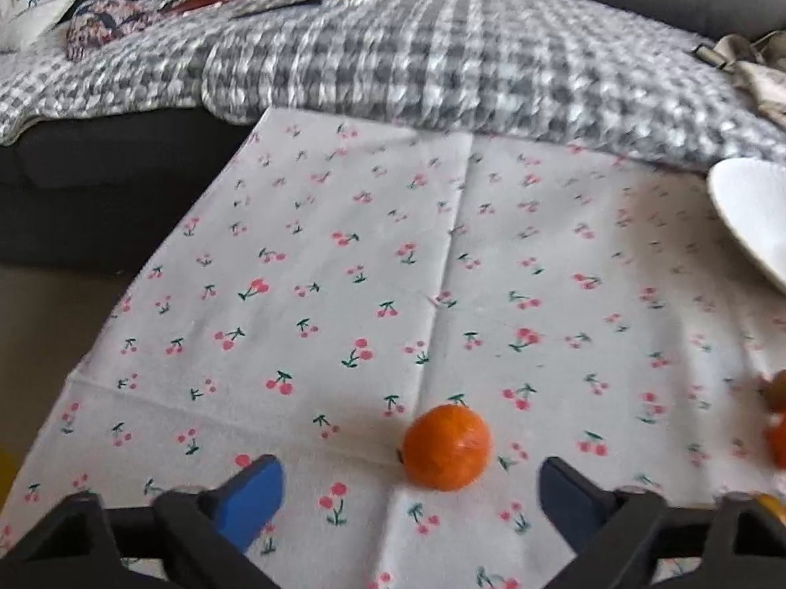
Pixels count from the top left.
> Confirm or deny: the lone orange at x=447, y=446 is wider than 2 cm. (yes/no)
Yes.
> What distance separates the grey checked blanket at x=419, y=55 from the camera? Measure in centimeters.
That's 38.2 cm.
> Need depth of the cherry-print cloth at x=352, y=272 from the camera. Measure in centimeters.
It's 28.7 cm away.
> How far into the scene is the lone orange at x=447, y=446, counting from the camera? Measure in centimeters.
19.2 cm, roughly.
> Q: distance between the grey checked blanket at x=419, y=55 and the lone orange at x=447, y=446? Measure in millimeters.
Around 352 mm.
